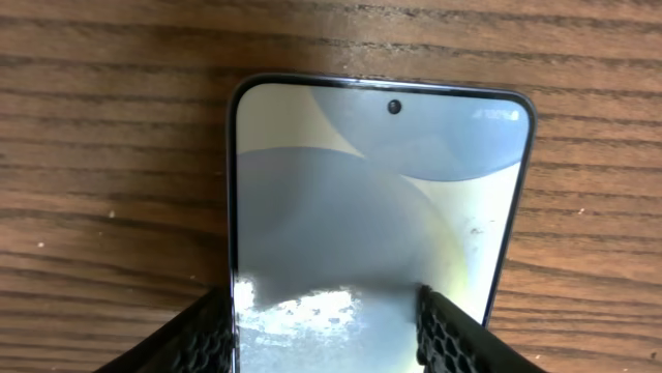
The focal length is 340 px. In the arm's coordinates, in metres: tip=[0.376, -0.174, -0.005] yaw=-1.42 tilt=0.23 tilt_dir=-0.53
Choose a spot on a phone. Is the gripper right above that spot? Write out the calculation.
Phone: pixel (378, 165)
Going straight down, the gripper lands at: (326, 297)
Offset right in the picture: about 0.014 m
Offset up in the picture: about 0.039 m
Picture right, in the arm's axes = (cos(yaw), sin(yaw)) = (cos(-1.42), sin(-1.42)) = (0.150, -0.989)
Picture up, in the arm's axes = (-sin(yaw), cos(yaw)) = (0.989, 0.150)
Move = offset right * picture right + offset up * picture up = 0.014 * (0.150, -0.989) + 0.039 * (0.989, 0.150) = (0.041, -0.008) m
Target = tip + move = (0.376, -0.174) + (0.041, -0.008) = (0.417, -0.182) m
Length of the move = sqrt(0.041^2 + (-0.008)^2) = 0.042 m
Lined up (within 0.02 m)? 0.042 >= 0.02, so no
